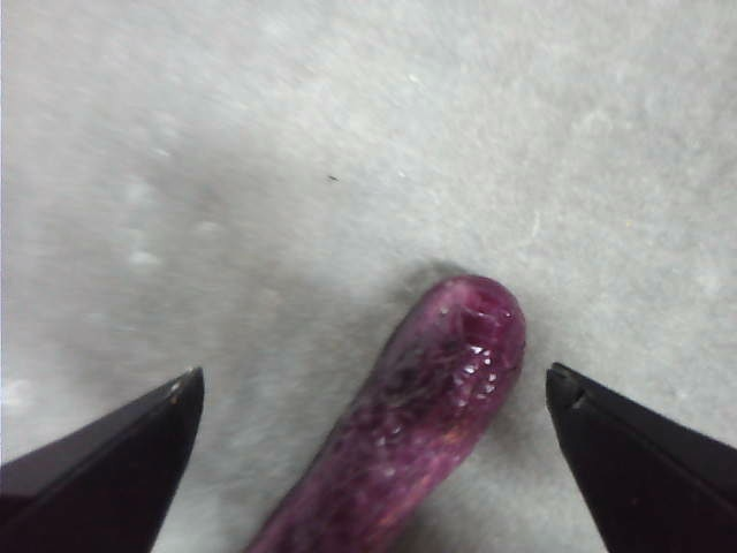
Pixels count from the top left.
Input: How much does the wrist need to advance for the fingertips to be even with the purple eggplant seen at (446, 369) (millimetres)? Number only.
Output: 32
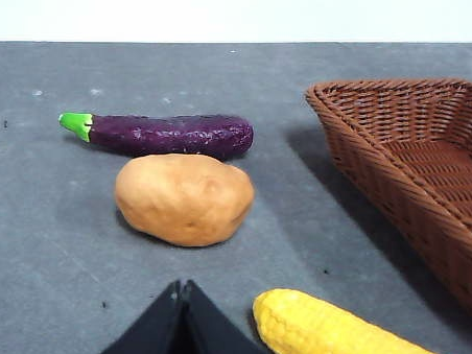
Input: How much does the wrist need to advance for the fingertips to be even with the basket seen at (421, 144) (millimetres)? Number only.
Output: 354
